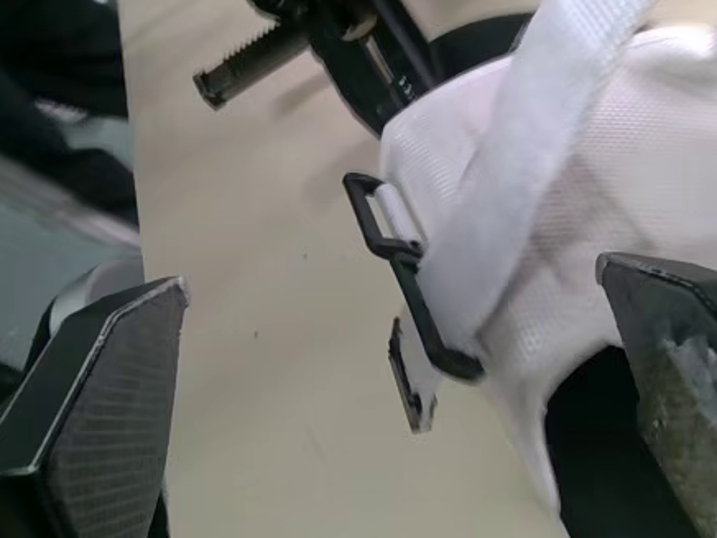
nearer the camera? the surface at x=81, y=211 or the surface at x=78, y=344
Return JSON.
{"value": "surface at x=78, y=344"}

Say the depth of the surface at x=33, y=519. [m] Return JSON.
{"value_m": 0.061}

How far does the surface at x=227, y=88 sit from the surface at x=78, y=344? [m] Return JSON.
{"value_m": 0.172}

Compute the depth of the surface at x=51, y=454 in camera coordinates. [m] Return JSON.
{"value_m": 0.061}

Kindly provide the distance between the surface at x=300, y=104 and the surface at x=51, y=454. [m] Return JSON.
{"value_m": 0.220}

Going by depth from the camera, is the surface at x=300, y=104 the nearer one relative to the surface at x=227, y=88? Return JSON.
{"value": false}

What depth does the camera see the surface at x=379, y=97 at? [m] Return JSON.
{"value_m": 0.201}

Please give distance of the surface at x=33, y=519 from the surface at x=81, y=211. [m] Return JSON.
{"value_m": 1.039}

